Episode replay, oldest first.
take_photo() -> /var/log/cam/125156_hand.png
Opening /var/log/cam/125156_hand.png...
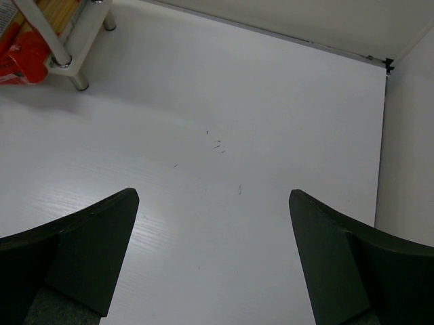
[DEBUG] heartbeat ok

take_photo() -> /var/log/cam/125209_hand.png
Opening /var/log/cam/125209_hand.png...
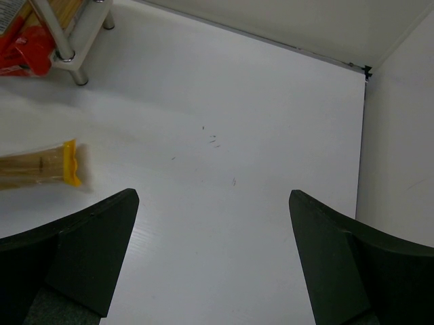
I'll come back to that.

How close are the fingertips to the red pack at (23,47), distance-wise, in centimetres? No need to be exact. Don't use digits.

Forty-four centimetres.

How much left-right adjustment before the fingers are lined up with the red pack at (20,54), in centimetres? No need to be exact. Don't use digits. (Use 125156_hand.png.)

Left by thirty centimetres.

